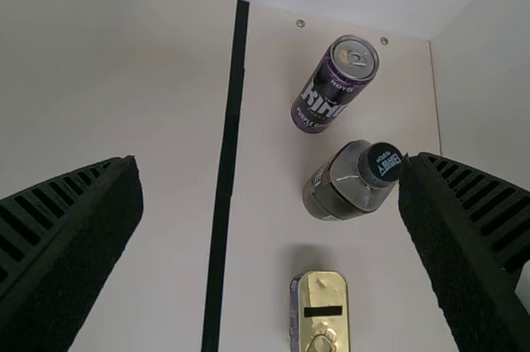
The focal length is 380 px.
How wide is the can where the fingers would close on it? Round it. around 0.05m
